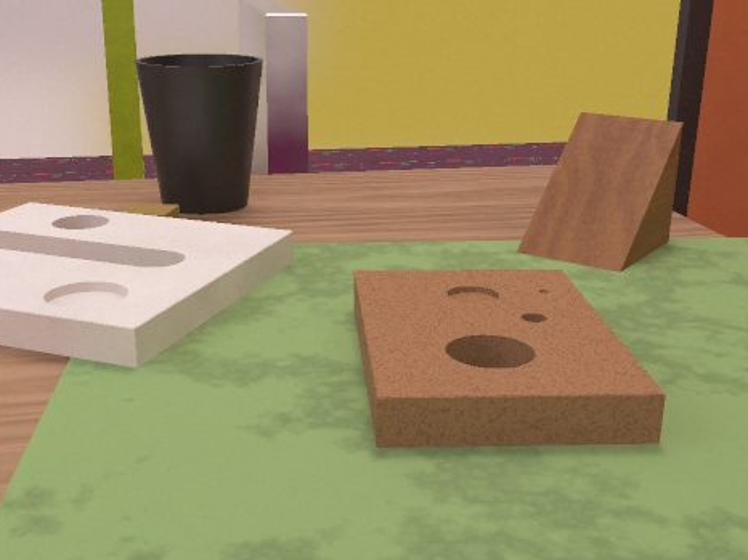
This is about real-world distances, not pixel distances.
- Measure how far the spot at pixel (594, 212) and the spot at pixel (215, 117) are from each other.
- 24.3cm.
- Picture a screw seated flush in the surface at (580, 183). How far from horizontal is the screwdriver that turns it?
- 47 deg.
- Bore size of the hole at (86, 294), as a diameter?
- 3.8cm.
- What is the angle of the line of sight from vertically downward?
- 72 deg.
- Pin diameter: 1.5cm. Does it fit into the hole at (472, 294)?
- Yes.
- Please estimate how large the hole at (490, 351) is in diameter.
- 3.4cm.
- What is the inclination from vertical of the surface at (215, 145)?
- 7 deg.
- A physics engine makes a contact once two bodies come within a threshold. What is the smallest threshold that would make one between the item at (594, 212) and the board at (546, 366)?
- 7.3cm.
